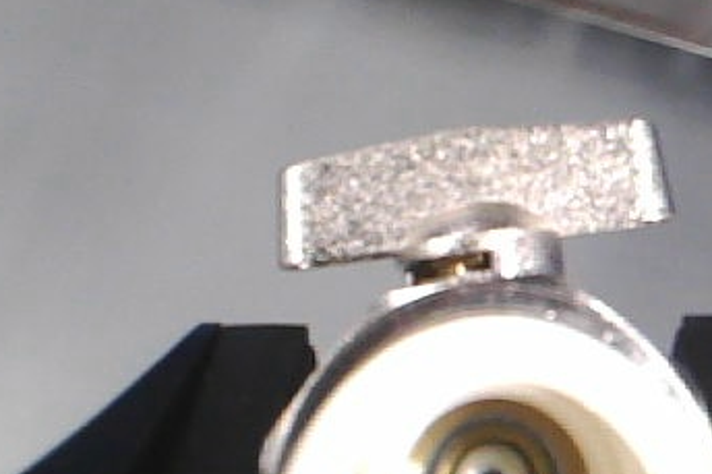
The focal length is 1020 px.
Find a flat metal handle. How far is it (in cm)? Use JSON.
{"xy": [477, 191], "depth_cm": 12.2}
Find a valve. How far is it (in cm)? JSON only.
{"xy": [491, 412], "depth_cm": 10.2}
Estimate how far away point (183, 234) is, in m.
1.178
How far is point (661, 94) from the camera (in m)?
1.332
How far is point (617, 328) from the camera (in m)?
0.104
